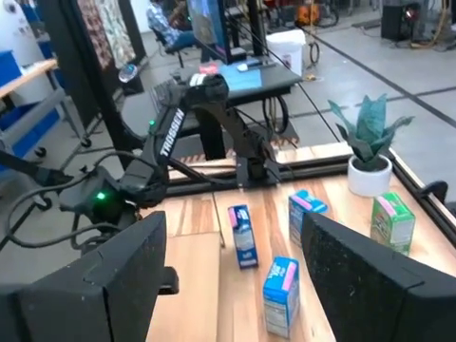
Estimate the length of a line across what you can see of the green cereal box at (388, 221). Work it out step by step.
Real span ≈ 7.9 cm
Opposite edges: (371, 218), (413, 226)
Span in the image = √((413 - 371)² + (226 - 218)²) = 43 px
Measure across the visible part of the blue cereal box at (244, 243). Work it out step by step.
Real span ≈ 13.4 cm
Opposite edges: (237, 205), (249, 266)
Span in the image = √((249 - 237)² + (266 - 205)²) = 62 px
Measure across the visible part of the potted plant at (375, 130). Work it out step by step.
Real span ≈ 23.5 cm
Opposite edges: (368, 96), (388, 186)
Span in the image = √((388 - 368)² + (186 - 96)²) = 92 px
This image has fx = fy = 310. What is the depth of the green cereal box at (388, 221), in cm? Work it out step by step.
Depth = focal length · real span / span in the image = 310 · 7.9 / 43 = 57.0 cm
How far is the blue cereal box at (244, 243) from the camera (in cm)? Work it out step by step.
Depth = focal length · real span / span in the image = 310 · 13.4 / 62 = 67.0 cm
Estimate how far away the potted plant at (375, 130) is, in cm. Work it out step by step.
Depth = focal length · real span / span in the image = 310 · 23.5 / 92 = 79.2 cm
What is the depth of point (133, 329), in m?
0.074
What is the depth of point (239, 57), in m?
1.657
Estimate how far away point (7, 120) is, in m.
2.926
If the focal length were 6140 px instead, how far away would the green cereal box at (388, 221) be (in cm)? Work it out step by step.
Depth = focal length · real span / span in the image = 6140 · 7.9 / 43 = 1128.0 cm
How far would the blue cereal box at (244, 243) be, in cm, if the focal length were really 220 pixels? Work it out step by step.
Depth = focal length · real span / span in the image = 220 · 13.4 / 62 = 47.5 cm
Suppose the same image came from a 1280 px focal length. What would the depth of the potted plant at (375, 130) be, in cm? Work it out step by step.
Depth = focal length · real span / span in the image = 1280 · 23.5 / 92 = 327.0 cm
